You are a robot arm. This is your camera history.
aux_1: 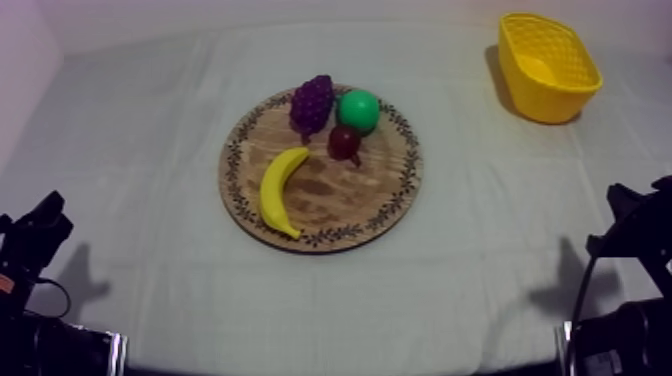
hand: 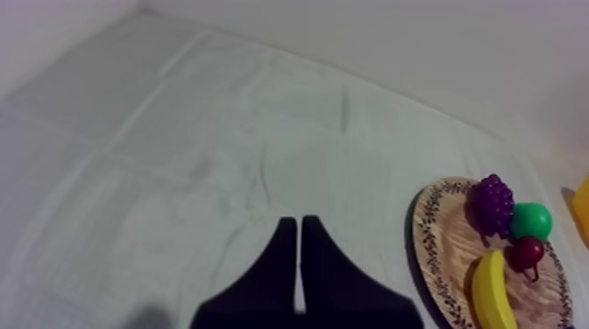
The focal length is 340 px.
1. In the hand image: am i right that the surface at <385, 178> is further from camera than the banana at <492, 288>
yes
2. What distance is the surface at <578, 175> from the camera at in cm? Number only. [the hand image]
68.8
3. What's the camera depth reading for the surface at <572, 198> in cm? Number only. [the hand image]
62.7
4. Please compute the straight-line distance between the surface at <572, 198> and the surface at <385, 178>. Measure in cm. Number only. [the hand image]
59.2
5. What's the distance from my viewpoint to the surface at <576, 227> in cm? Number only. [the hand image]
54.0
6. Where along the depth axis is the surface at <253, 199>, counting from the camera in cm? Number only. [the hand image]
37.2
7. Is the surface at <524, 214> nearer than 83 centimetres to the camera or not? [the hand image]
yes
